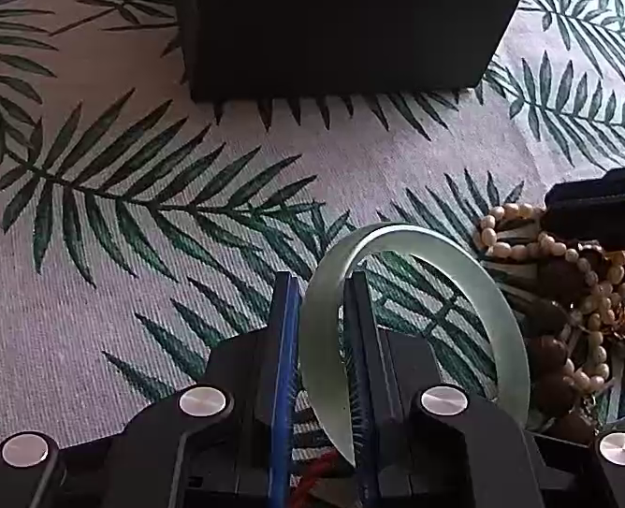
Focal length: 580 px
Q: Give me the direct distance from pixel (x=555, y=449) to pixel (x=243, y=89). Use millimeters. Format: JSON
A: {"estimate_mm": 170}
Q: Give me the direct distance from pixel (x=576, y=112) to pixel (x=146, y=50). Use millimeters. Format: JSON
A: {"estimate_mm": 201}
Q: Give me the direct distance from pixel (x=261, y=170) to pixel (x=441, y=424). Use millimeters. Format: JSON
A: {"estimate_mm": 134}
Q: Tell me how far into the scene pixel (x=243, y=89) sits, measured from the camera. Use millimeters. Format: JSON
A: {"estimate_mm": 207}
Q: Estimate depth: pixel (x=376, y=18). Use millimeters. Format: JSON
A: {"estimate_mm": 192}
